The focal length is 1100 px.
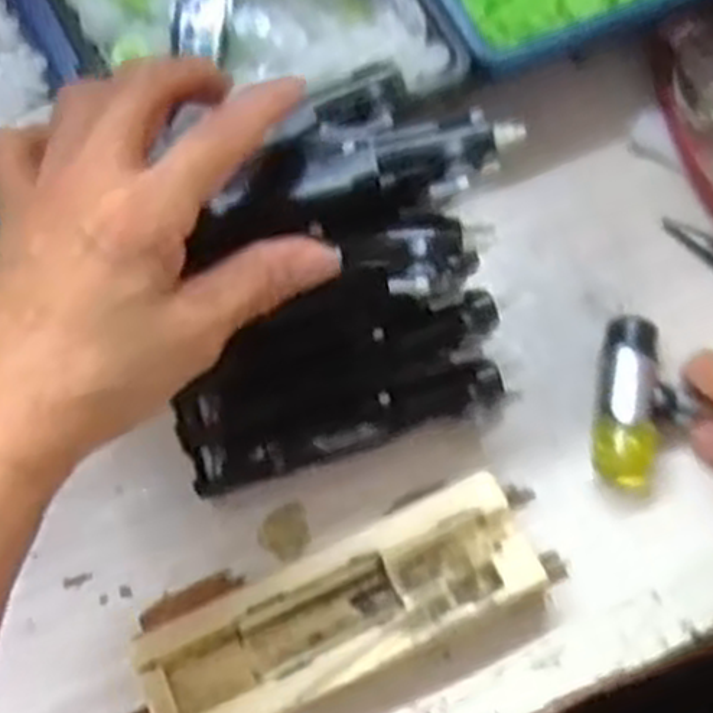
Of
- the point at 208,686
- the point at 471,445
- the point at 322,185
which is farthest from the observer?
the point at 471,445

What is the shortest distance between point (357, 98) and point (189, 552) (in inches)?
7.11

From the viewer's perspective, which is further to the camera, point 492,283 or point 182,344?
point 492,283

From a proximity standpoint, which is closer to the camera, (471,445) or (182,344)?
(182,344)

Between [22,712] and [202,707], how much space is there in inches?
2.59

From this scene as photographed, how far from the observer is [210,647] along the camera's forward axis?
15.28 inches

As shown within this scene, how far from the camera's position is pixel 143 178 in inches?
11.85

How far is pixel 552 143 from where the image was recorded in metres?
0.484

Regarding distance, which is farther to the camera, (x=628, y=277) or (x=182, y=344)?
(x=628, y=277)

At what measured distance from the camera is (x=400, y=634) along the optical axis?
1.255ft

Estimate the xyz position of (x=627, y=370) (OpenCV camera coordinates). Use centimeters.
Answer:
(10.6, 0.6, 42.2)

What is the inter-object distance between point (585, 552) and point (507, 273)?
122mm

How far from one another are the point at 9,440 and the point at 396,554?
0.157 metres

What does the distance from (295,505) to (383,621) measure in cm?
5.9

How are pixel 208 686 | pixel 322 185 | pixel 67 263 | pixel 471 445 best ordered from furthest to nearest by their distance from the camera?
pixel 471 445, pixel 208 686, pixel 322 185, pixel 67 263

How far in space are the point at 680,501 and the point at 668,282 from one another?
0.097m

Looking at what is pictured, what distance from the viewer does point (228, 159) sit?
318 millimetres

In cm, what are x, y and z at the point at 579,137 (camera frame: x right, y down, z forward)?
(10.1, -9.9, 48.7)

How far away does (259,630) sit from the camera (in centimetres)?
39.1

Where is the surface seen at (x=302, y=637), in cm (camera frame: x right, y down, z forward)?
(-1.8, 9.7, 39.2)

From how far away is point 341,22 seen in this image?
1.470 ft

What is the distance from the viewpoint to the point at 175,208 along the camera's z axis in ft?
1.006

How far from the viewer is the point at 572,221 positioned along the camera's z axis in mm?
472
